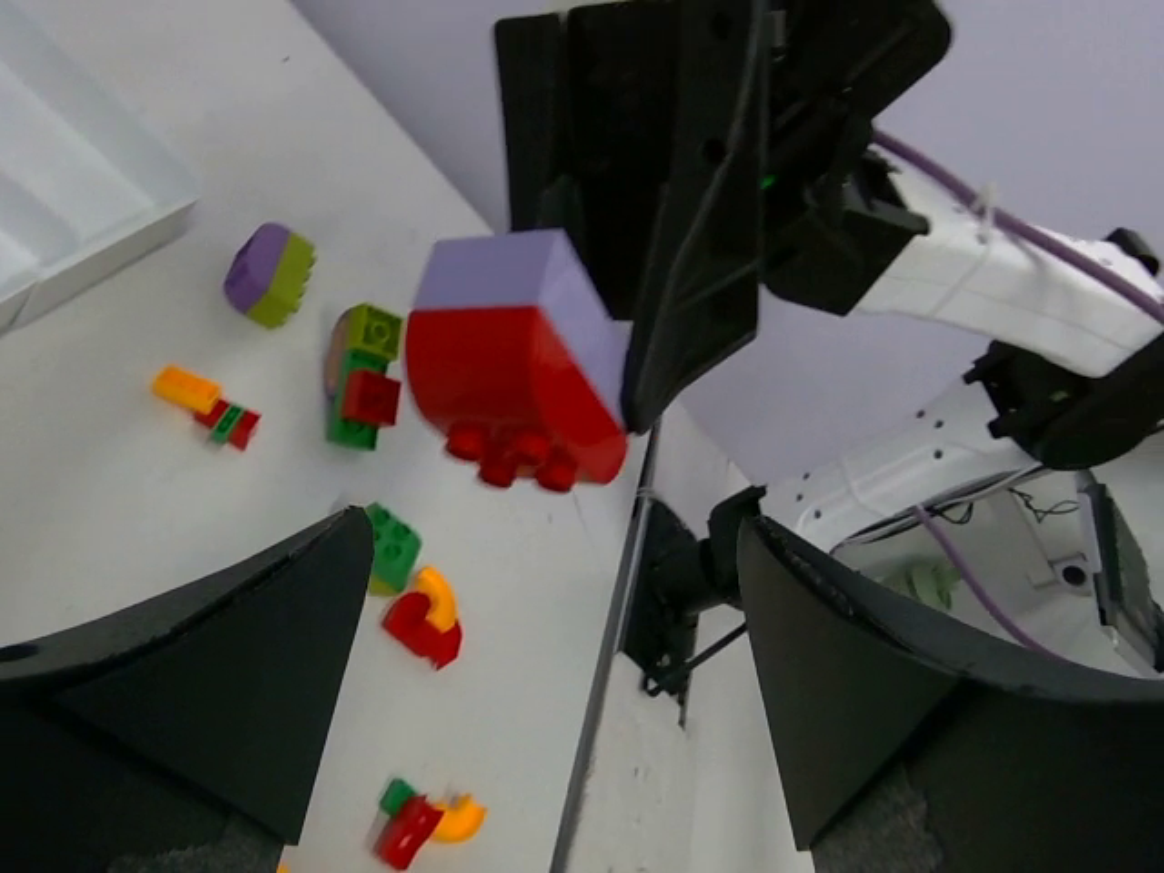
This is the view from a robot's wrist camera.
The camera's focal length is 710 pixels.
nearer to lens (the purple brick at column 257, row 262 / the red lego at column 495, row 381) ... the red lego
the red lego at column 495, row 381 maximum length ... 51 mm
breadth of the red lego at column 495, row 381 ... 34 mm
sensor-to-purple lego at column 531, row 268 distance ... 146 mm
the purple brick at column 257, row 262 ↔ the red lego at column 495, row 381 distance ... 372 mm
